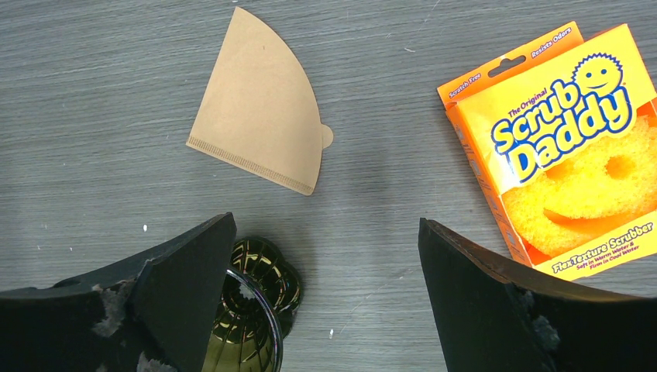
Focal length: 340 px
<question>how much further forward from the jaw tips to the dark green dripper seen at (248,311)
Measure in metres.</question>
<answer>Roughly 0.014 m.</answer>
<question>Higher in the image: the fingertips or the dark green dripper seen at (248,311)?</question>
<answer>In the image, the fingertips appear higher than the dark green dripper seen at (248,311).</answer>
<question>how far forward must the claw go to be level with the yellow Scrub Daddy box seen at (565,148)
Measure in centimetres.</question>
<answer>The yellow Scrub Daddy box seen at (565,148): 6.4 cm.</answer>
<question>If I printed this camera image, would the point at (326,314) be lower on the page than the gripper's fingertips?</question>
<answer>Yes.</answer>
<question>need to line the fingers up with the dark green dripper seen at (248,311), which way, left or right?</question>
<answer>Confirmed: left.</answer>
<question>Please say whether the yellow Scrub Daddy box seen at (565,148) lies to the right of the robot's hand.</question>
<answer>yes</answer>
